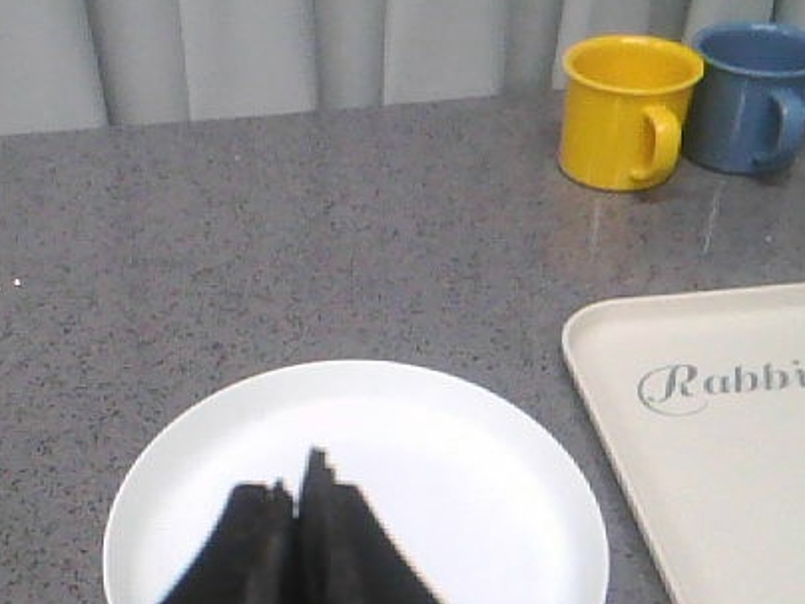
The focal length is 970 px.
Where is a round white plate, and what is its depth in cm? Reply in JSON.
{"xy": [491, 513], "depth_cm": 39.3}
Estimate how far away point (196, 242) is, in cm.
56.2
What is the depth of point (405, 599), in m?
0.089
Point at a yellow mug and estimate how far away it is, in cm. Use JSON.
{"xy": [628, 94], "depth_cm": 53.8}
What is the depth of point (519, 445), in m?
0.404
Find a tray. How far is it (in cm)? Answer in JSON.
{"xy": [766, 415], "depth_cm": 42.1}
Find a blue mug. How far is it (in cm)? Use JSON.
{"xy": [766, 66], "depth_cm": 58.7}
